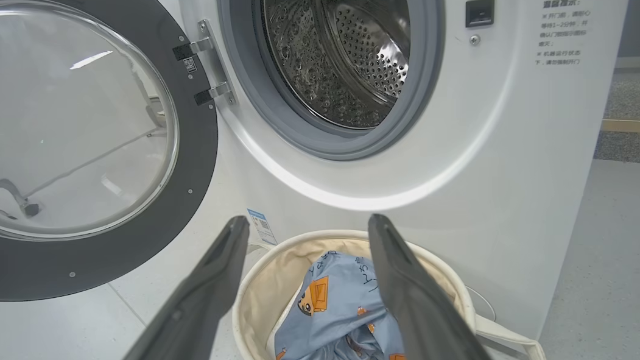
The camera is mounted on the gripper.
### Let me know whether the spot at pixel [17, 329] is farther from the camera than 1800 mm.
no

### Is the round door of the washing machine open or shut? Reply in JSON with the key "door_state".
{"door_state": "open"}

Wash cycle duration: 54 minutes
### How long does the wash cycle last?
The wash cycle lasts 54 minutes.

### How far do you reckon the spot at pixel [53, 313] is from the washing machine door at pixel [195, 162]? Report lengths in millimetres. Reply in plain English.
691 mm

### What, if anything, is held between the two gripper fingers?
Nothing clearly held

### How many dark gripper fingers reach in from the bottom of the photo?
Two fingers

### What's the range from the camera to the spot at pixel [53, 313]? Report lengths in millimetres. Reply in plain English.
760 mm or so.

